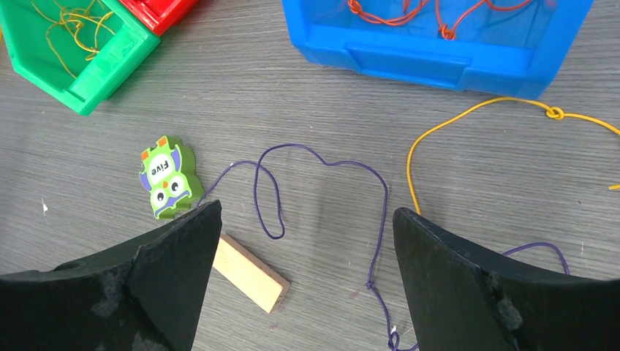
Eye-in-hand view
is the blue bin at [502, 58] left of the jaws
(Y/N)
N
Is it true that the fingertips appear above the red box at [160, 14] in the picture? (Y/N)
N
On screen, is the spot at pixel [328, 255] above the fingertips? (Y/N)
N
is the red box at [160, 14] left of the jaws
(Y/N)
Y
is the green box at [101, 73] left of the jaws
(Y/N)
Y
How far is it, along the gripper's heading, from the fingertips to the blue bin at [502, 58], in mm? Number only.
68
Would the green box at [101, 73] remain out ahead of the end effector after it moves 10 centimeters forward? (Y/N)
Y
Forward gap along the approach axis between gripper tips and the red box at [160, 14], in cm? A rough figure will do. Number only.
22
